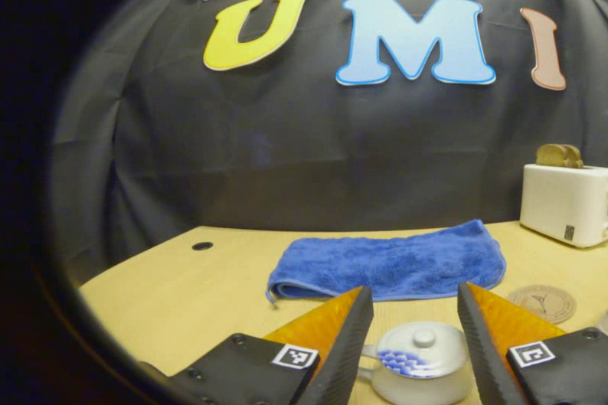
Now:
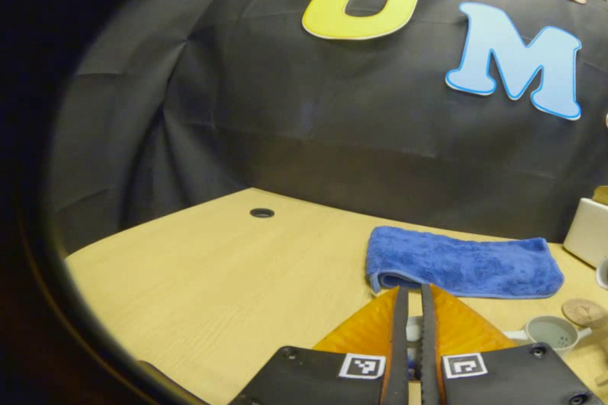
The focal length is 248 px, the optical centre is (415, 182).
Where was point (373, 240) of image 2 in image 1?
[285, 254]
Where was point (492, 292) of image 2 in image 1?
[408, 292]
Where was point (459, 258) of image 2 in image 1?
[371, 259]
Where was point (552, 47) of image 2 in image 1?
[447, 17]
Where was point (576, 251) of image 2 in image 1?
[536, 225]
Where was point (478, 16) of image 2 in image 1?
[362, 8]
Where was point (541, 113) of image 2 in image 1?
[449, 85]
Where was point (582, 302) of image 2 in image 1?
[535, 290]
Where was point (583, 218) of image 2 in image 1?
[531, 186]
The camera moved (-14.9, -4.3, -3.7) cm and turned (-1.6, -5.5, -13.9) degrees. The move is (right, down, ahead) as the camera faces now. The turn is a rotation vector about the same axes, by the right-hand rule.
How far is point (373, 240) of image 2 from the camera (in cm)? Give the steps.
Same point in image 1: (285, 254)
Lens distortion: too large to triangulate
Depth by eye: about 45.9 cm
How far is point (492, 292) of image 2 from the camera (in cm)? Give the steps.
Same point in image 1: (408, 292)
Lens distortion: too large to triangulate
Depth by eye: about 36.3 cm
